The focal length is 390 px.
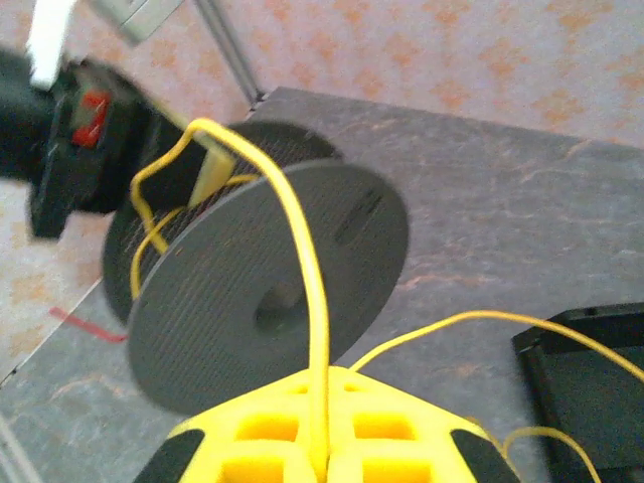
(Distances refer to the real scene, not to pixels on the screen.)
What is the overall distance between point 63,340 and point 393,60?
64.5cm

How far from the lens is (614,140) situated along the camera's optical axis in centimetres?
48.5

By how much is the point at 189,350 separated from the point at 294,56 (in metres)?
0.618

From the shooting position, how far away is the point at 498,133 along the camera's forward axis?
55.0 centimetres

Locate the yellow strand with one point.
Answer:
(301,252)

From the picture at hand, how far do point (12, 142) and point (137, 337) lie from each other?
10.0 centimetres

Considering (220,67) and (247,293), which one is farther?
(220,67)

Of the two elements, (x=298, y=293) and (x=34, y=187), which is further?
(x=298, y=293)

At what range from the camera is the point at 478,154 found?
1.769 ft

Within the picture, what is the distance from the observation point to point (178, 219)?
23.5 cm

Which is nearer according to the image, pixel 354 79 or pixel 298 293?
pixel 298 293

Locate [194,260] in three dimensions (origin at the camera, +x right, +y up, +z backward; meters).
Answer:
(-0.062, -0.010, -0.187)

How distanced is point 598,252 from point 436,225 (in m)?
0.174

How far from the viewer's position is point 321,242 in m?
0.232

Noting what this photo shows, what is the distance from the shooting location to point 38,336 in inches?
25.86

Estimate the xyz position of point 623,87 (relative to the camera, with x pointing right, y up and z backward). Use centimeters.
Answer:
(33.2, 16.9, -43.5)

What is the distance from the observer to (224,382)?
254 mm

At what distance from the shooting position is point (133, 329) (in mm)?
188
